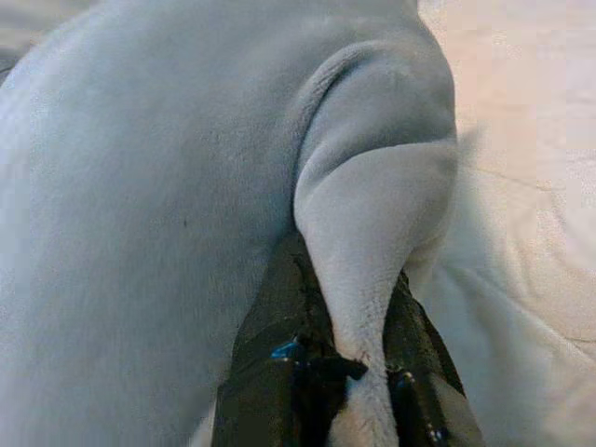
1. From where this photo was taken, how far away is the point at 244,42? Tell me briefly.
Around 115 mm.
2. From where this photo was taken, how far away is the point at 341,126? Tell me briefly.
Around 95 mm.
3. From where this photo was taken, how far away is the point at 542,118? Tell me briefly.
Around 386 mm.
4. From where this photo was taken, how far away is the point at 566,153? Tell me briefly.
Around 339 mm.
5. From where this photo was taken, how far away is the point at 234,158? Tell me briefly.
Around 99 mm.
